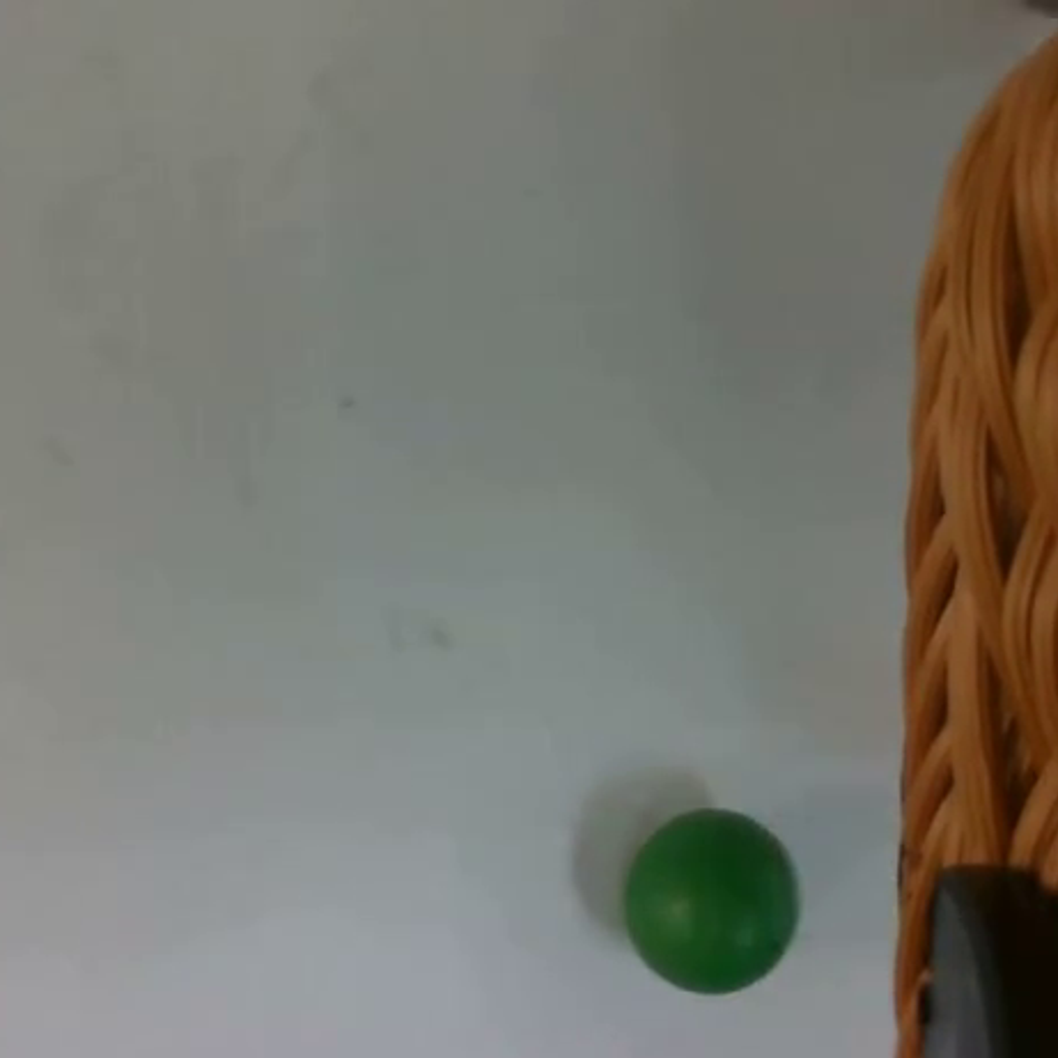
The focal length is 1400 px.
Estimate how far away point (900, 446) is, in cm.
39.9
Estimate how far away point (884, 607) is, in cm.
39.8
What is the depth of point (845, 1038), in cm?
39.4
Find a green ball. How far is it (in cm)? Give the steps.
Pixel: (712, 907)
Endpoints: (711, 811), (711, 992)
Span in pixels = 992 − 811 = 181 px
Physical span ≈ 4.3 cm
Distance = focal length × physical span / span in pixels = 1400 × 4.3 / 181 = 33.3 cm
